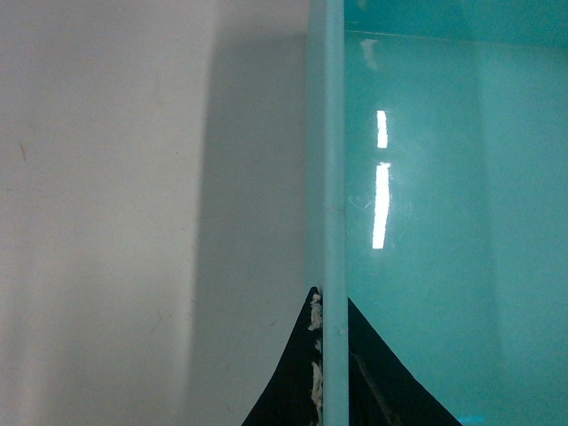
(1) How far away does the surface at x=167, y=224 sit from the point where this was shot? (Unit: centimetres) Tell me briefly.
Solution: Its depth is about 15.2 centimetres.
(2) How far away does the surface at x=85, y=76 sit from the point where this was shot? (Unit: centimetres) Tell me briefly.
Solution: Its depth is about 16.8 centimetres.
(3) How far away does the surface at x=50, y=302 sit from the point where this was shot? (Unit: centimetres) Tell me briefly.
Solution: Its depth is about 14.2 centimetres.
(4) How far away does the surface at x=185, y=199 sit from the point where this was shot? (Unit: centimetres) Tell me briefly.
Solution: Its depth is about 15.6 centimetres.
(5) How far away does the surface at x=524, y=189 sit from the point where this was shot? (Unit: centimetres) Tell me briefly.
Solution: Its depth is about 17.6 centimetres.
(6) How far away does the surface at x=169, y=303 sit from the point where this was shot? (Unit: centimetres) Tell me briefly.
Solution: Its depth is about 14.8 centimetres.
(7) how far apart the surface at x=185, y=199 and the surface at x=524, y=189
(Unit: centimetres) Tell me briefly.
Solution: 16.1 centimetres or so.
